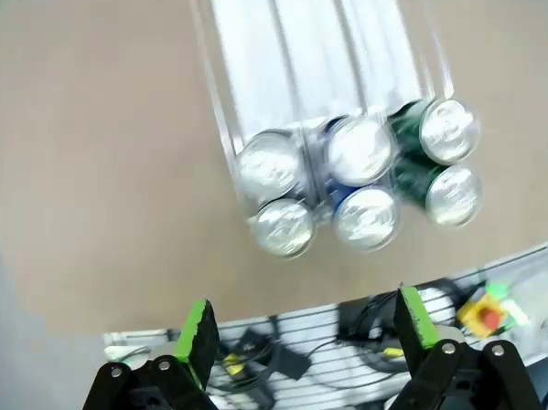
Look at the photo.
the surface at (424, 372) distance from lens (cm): 8.4
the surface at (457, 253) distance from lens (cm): 39.9
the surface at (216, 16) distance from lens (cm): 34.8
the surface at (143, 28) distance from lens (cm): 36.1
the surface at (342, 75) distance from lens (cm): 35.3
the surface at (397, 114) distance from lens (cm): 31.1
